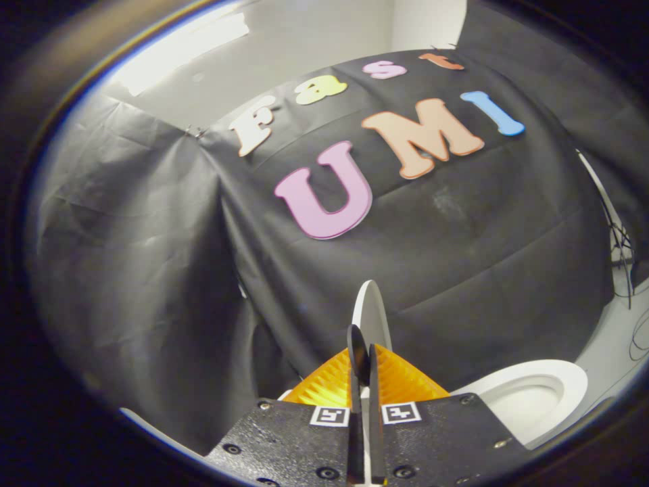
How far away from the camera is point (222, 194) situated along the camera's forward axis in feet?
2.229

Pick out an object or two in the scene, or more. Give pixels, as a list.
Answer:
- thin metal stand (620, 236)
- black cloth wall (151, 270)
- white toilet lid (372, 310)

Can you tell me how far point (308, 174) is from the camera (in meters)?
0.586

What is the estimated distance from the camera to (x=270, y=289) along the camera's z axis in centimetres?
58.0

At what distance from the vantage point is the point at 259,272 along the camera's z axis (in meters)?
0.595

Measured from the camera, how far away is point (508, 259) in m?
0.375
